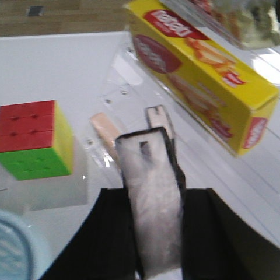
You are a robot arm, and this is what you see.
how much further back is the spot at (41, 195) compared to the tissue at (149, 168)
~36.2 cm

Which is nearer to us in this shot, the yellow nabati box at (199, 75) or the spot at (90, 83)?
the yellow nabati box at (199, 75)

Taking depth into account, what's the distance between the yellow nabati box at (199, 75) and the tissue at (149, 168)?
~19.8 cm

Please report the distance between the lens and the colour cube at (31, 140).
~41.8 cm

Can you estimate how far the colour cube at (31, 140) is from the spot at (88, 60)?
~28.0 cm

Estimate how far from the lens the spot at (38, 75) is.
~61.7 cm

